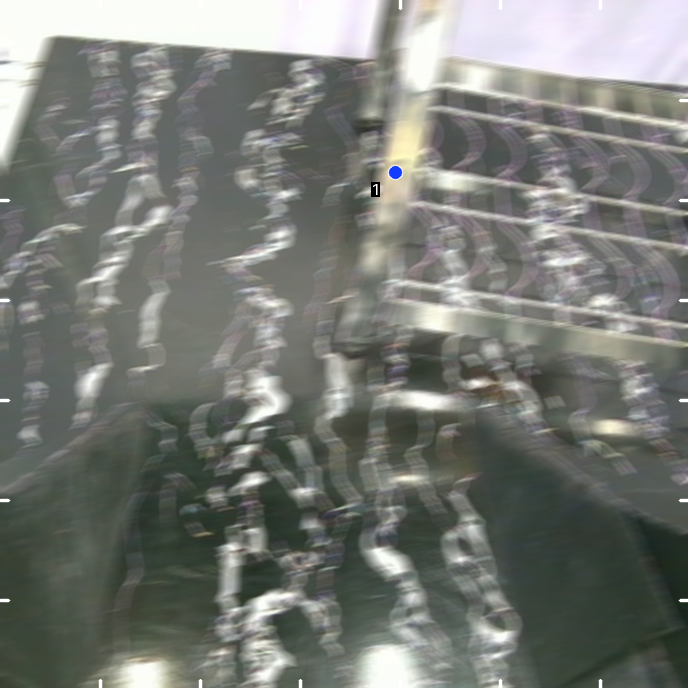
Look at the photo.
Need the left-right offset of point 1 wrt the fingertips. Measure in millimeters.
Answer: The left/right gap between the gripper fingers and point 1 measures 42 mm right.
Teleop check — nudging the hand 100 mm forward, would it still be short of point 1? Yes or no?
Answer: Yes
